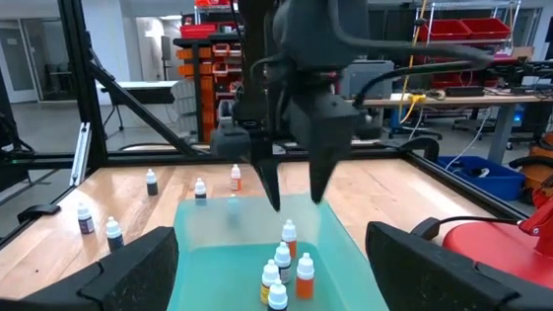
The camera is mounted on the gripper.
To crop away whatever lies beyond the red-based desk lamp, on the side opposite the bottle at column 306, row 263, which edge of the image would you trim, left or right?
Right
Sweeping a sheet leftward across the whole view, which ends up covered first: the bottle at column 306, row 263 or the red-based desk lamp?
The red-based desk lamp
